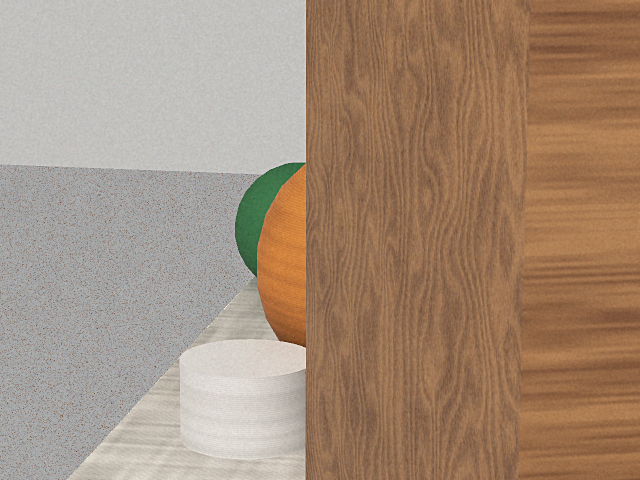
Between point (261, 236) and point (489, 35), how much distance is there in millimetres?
281

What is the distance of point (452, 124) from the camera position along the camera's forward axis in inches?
10.25

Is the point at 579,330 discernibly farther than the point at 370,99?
No

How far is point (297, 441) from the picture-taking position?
478 millimetres

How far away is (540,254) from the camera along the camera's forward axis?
227mm

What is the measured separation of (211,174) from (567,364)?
4.905 meters

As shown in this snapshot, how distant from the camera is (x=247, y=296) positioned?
62.7cm

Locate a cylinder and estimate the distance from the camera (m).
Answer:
[243,399], 0.470 m

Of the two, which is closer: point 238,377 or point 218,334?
point 238,377

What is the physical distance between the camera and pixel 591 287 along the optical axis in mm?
229

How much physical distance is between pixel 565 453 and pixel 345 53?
122 mm

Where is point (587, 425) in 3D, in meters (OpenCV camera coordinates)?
(0.032, 0.022, 0.233)

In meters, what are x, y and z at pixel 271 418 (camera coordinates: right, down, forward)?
(-0.012, 0.043, 0.472)

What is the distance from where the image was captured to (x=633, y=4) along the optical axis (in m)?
0.222

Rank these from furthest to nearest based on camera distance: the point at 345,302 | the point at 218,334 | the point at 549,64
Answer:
the point at 218,334 → the point at 345,302 → the point at 549,64

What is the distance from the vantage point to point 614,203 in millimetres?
227

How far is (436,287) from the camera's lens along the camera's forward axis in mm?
273

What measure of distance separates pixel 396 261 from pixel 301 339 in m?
0.206
